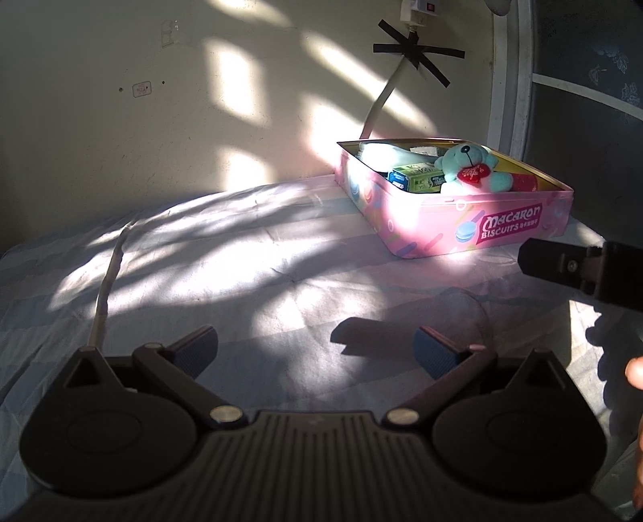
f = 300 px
Q1. Depth reading at pixel (417,372) in inches?
A1. Approximately 7.7 inches.

Q2. Find the distance between pixel (427,58) and the camera. Use inches.
A2. Approximately 18.5 inches.

Q3. How much is the distance from pixel (249,78) to pixel (136,254) in inches?
A3. Approximately 13.1 inches.

Q4. How far into the scene is pixel (249,78), counting from the camera in inches?
A4. Approximately 16.7 inches.

Q5. Can you tell me which is farther away, pixel (136,254) or pixel (483,223)?
A5. Pixel (136,254).

Q6. What's the 3D distance pixel (427,58) to pixel (298,168) in inches?
A6. Approximately 14.1 inches.

Q7. Depth reading at pixel (392,125) in inches?
A7. Approximately 21.3 inches.

